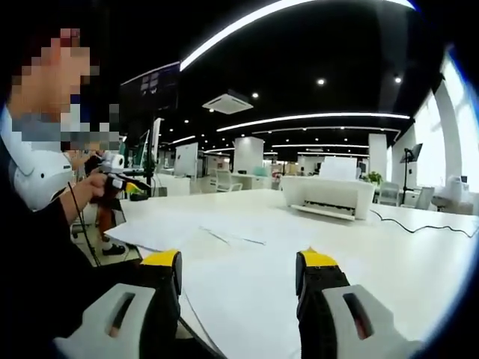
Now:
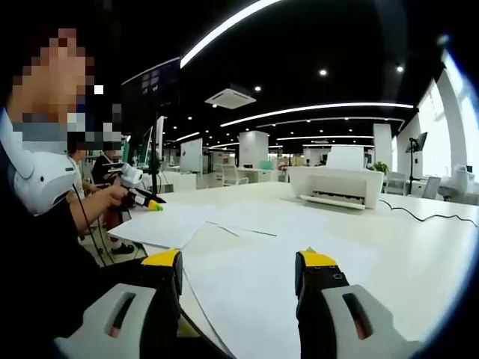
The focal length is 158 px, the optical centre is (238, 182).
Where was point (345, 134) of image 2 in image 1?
[340, 143]
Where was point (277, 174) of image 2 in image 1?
[270, 181]
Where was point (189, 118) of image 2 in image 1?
[186, 121]
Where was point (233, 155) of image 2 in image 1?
[227, 160]
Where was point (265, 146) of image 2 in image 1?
[260, 152]
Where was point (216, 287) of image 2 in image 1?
[207, 291]
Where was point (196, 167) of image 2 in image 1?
[190, 171]
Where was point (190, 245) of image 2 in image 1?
[183, 250]
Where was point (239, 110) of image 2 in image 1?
[235, 115]
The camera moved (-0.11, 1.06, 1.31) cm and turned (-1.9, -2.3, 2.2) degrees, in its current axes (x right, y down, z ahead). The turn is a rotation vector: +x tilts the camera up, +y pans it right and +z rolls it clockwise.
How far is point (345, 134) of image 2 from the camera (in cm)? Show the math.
In image 1: (340, 143)
Lens distortion: too large to triangulate
Depth ≈ 481.1 cm
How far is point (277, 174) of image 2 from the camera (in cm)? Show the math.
In image 1: (270, 181)
Lens distortion: small
Corrected for the turn = (270, 181) rotated by (1.9, 2.3, -2.2) degrees = (277, 174)
Shift in x = 277 − 277 = 0 px, too small to triangulate
Depth ≈ 410.1 cm
